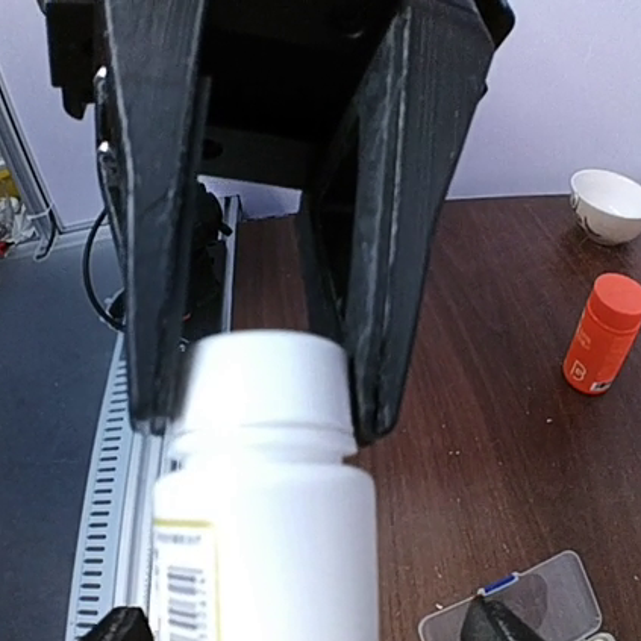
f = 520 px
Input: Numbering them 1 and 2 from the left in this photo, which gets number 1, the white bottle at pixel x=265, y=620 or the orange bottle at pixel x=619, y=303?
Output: the white bottle
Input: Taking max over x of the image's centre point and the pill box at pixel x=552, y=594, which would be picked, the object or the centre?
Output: the object
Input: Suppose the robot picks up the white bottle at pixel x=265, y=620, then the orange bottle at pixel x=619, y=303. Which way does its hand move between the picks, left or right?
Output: right
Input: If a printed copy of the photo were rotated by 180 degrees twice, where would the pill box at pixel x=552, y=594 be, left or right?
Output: right
